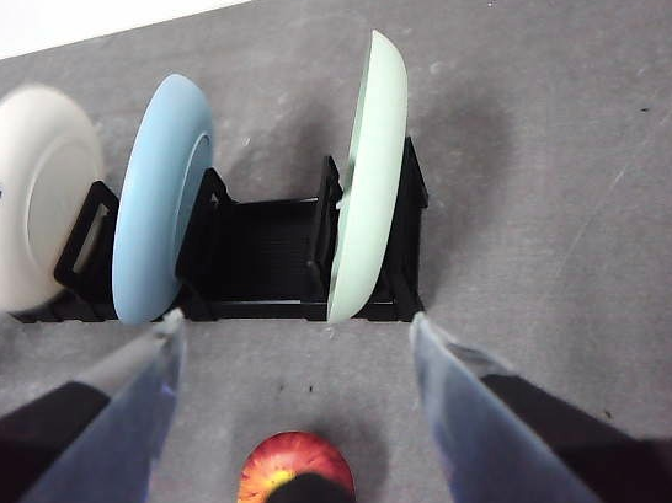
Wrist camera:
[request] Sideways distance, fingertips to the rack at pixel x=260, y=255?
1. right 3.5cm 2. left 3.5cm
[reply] 2. left 3.5cm
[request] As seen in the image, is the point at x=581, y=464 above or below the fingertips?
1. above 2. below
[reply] 2. below
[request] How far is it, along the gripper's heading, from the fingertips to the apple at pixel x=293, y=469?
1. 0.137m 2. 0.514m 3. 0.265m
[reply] 1. 0.137m
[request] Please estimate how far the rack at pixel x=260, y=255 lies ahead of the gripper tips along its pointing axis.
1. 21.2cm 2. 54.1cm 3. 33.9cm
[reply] 3. 33.9cm
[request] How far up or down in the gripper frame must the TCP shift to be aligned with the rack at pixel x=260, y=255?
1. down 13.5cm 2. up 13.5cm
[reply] 1. down 13.5cm
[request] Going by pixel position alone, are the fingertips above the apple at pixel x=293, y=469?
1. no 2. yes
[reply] 2. yes
